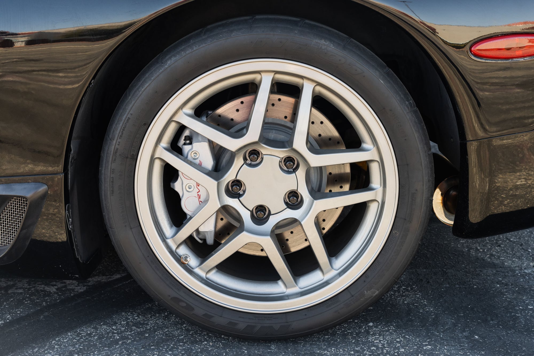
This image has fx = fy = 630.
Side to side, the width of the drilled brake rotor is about 1 ft.
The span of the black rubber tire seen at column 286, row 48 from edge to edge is 2 ft.
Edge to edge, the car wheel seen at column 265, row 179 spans 2 ft.
